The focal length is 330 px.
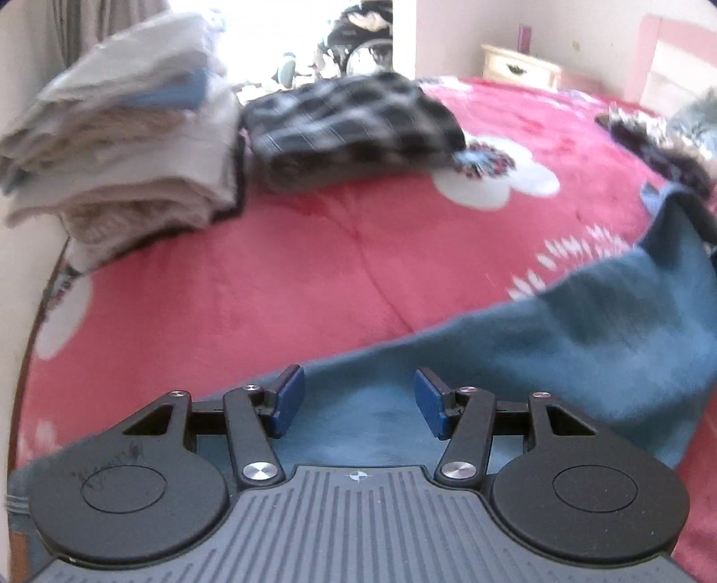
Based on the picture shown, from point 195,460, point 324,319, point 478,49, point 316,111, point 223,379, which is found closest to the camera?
point 195,460

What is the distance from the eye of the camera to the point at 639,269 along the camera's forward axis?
9.56 inches

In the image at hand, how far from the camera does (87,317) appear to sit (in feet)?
0.787

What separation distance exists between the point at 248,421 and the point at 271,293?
0.179m

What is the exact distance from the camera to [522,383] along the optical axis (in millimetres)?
185

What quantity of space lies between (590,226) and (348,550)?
0.391m

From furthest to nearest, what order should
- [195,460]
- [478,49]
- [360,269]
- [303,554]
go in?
[478,49] > [360,269] > [195,460] > [303,554]

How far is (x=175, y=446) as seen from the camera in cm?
6.4

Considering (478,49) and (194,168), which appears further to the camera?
(478,49)

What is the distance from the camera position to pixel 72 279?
27.8 centimetres

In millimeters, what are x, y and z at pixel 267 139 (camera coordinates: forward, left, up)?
(330, 103, 170)

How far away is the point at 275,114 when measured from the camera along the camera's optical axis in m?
0.392

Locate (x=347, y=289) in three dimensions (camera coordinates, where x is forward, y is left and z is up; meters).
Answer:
(0.253, 0.010, 0.004)

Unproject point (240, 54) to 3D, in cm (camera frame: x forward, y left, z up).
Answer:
(181.3, 85.1, 169.5)

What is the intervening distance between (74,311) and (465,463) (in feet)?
1.194

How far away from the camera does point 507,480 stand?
0.054m

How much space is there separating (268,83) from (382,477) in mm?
2577

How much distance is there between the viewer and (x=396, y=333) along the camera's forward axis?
22.4 cm

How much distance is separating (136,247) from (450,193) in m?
0.348

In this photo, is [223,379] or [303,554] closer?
[303,554]

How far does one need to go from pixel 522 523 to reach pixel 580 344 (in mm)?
203

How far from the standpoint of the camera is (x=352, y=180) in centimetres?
36.5
